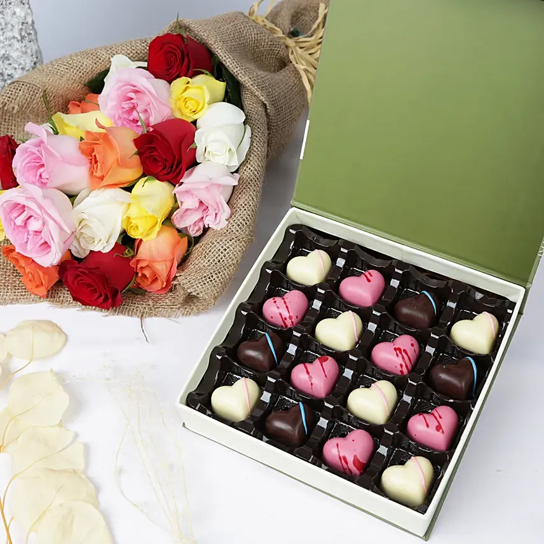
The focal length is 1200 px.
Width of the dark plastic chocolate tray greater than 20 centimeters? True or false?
False.

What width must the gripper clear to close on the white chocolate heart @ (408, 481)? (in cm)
Approx. 3.1 centimeters.

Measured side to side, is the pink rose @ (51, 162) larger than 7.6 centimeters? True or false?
False.

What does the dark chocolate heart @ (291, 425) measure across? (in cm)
Approx. 3.0 centimeters.

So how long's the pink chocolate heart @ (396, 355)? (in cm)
Approx. 3.0 centimeters.

